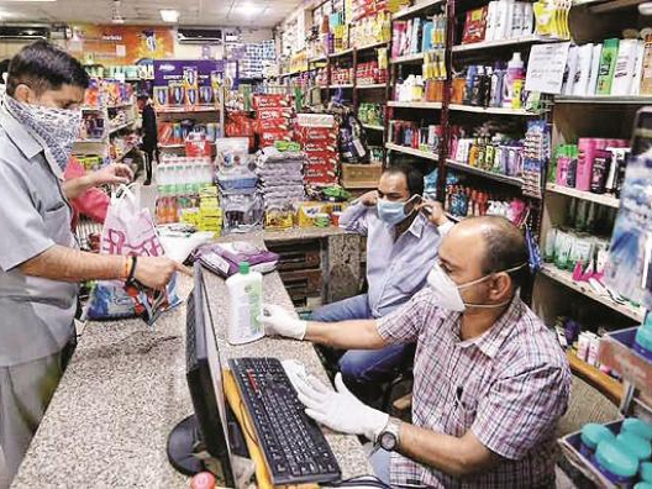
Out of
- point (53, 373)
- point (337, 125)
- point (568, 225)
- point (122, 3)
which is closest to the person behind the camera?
point (53, 373)

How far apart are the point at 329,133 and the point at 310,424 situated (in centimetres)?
322

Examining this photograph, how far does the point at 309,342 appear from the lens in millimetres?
2007

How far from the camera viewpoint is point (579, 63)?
2501 millimetres

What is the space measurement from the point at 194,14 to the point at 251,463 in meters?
13.5

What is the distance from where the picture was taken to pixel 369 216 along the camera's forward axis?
3.42 m

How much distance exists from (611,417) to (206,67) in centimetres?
517

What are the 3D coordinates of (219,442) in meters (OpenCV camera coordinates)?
(-0.23, 0.42, 1.08)

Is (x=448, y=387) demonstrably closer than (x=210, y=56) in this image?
Yes

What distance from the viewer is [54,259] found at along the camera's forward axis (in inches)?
63.2

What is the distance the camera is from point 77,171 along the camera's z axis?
322cm

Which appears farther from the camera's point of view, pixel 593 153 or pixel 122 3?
pixel 122 3

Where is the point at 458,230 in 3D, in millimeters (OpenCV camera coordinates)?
(409, -44, 1617)

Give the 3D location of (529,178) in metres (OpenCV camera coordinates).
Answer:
(1.10, -0.36, 2.85)

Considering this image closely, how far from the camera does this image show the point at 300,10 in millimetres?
11135

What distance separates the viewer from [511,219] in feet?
10.2

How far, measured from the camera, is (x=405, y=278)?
2.87 metres

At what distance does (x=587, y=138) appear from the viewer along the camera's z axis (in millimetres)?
2573

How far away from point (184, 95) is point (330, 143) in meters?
2.12

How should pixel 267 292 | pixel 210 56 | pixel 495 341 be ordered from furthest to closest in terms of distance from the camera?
pixel 210 56 > pixel 267 292 > pixel 495 341

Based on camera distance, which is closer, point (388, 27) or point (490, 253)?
point (490, 253)

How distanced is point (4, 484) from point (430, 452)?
7.60ft

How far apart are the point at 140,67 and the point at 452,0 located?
12.0 m
